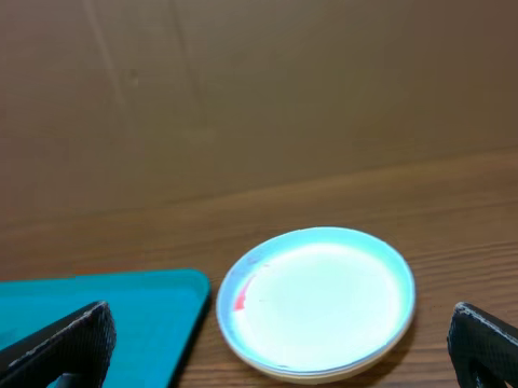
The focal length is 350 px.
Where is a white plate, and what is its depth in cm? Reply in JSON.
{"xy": [315, 308], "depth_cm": 33.4}
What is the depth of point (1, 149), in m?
0.67
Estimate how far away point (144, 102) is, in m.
0.60
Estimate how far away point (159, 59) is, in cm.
57.0
